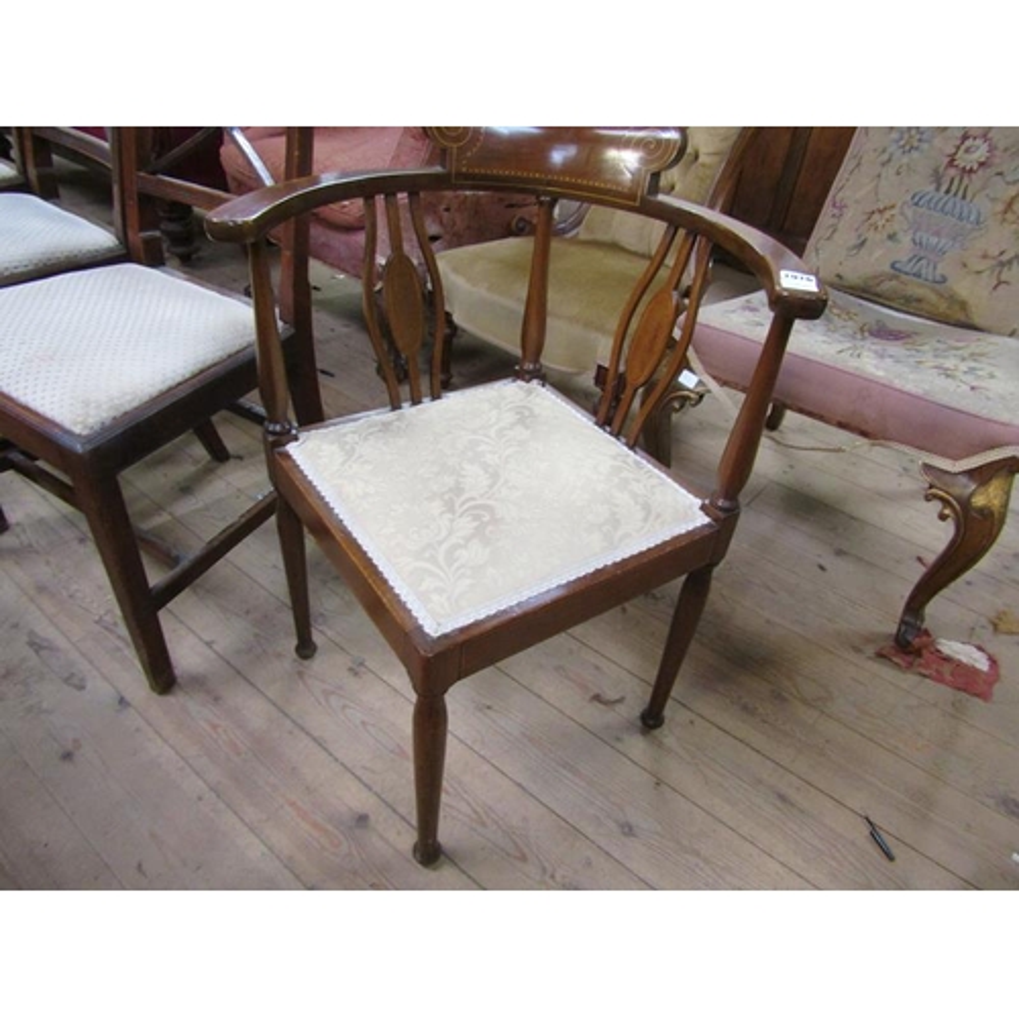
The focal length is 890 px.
How far away from the viewer does the mahogany corner chair at (506, 453) sit? -> From where the picture was taken, the mahogany corner chair at (506, 453) is about 1.12 m away.
What's the camera's distance to the seat cushion at (488, 496)? -> The seat cushion at (488, 496) has a depth from the camera of 1.05 m.
Is pixel (7, 757) less than 2.3 m from the camera? Answer yes or no. -> Yes.
Distance to pixel (981, 679) exceeds distance to pixel (162, 775) by how much? -> The difference in camera distance, pixel (981, 679) minus pixel (162, 775), is 0.22 m.
What distance separates pixel (671, 744) from the camera? -> Pixel (671, 744) lies at roughly 1.33 m from the camera.
